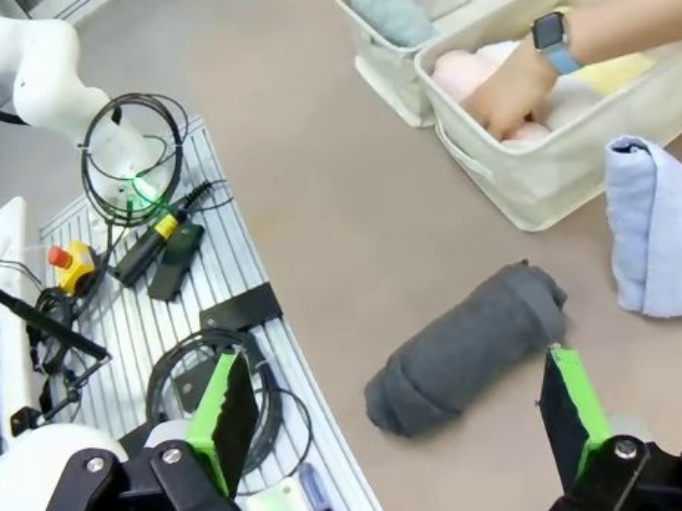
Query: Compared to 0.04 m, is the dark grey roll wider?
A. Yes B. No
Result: A
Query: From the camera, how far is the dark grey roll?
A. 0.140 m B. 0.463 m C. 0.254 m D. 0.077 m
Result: B
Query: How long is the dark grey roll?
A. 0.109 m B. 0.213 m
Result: B
